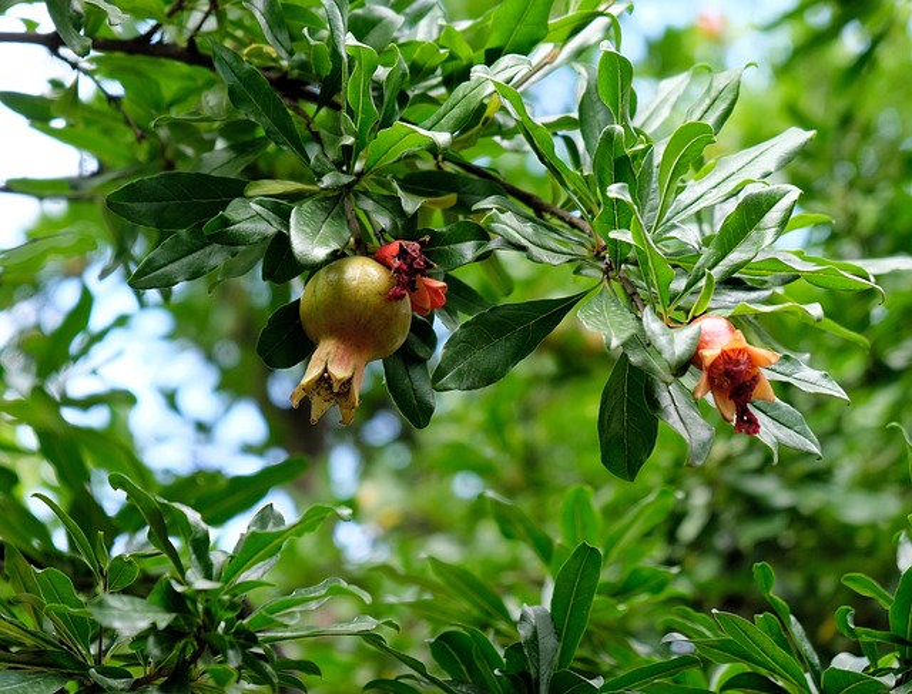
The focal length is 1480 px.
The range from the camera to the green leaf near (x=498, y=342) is 0.56 meters.
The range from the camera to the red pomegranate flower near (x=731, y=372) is 0.51 meters.
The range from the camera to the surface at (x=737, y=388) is 0.51 meters.
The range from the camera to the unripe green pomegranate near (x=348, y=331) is 0.54 meters.
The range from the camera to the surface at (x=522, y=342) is 0.56 meters.
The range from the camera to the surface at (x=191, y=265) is 0.56 meters.
